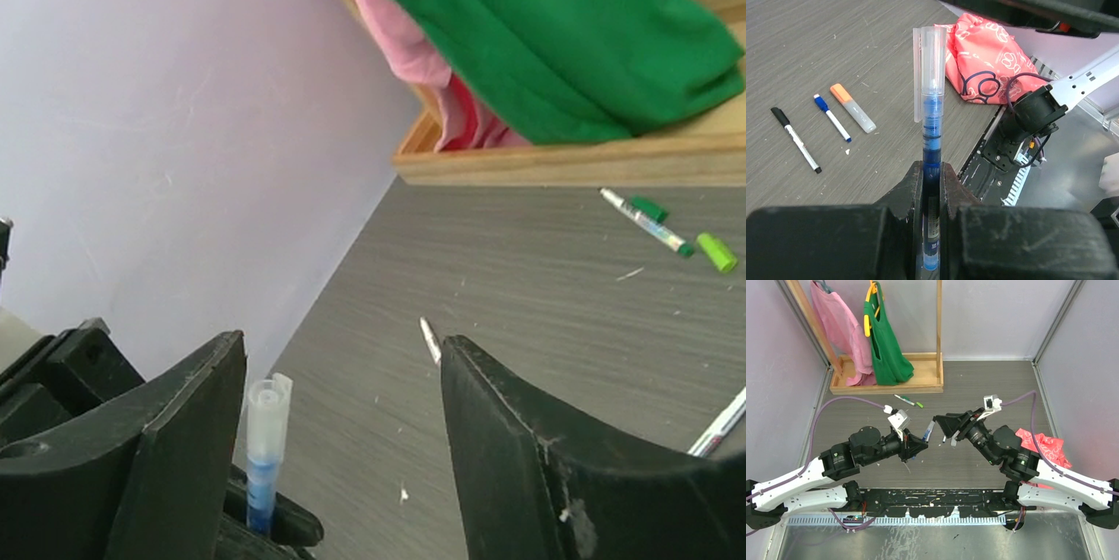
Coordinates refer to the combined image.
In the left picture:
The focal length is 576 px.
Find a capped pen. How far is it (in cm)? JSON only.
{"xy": [266, 453], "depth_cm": 17.9}
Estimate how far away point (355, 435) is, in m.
0.632
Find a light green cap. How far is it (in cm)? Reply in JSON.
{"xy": [718, 253], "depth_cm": 46.5}
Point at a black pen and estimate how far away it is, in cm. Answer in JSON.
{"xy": [745, 394], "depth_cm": 39.4}
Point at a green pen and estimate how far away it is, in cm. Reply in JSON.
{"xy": [649, 225], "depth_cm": 52.9}
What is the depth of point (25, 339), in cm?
22.8
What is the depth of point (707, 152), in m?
0.489
